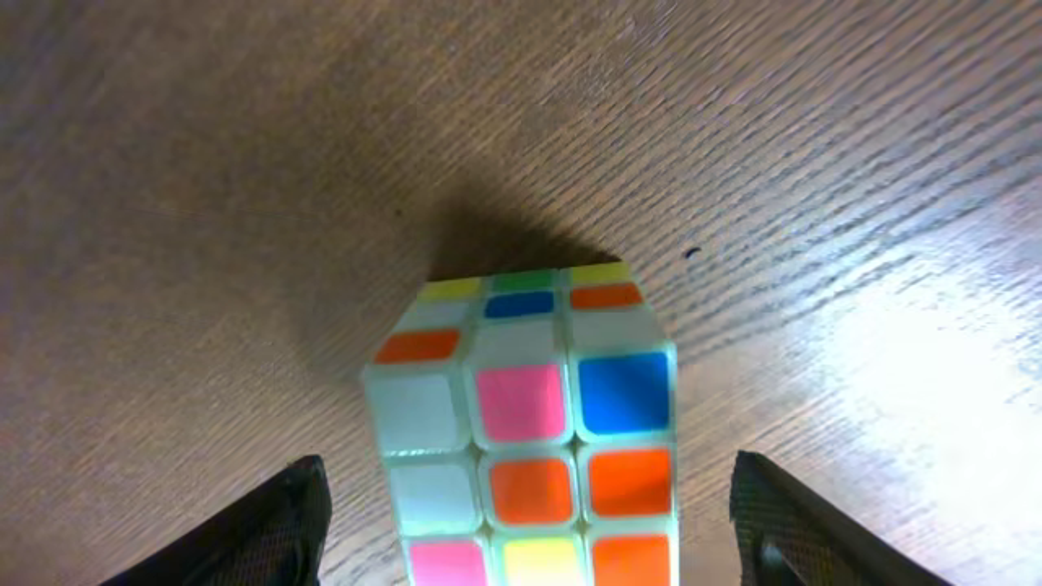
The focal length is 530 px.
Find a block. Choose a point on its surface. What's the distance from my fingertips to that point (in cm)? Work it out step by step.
Where the fingertips would meet: pixel (515, 485), depth ≈ 9.5 cm
Block: pixel (446, 562), depth ≈ 10.6 cm
Ahead = object depth − fingertip depth = 10.6 − 9.5 = 1.1 cm
Right of the fingertips ≈ -1.4 cm
Down from the fingertips ≈ 2.0 cm
Total distance = √(ahead² + right² + down²) = √(1.1² + (-1.4)² + 2.0²) = 2.7 cm
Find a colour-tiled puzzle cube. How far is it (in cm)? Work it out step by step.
Position in the image: (518, 376)
Opposite edges: (374, 428), (675, 423)
Span in pixels = √((675 − 374)² + (428 − 423)²) = 301 px
True span ≈ 5.5 cm
Distance from the camera = focal length × true span / span in pixels = 530 × 5.5 / 301 = 9.7 cm
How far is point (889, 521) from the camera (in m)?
0.163
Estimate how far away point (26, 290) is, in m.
0.157
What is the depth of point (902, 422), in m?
0.152
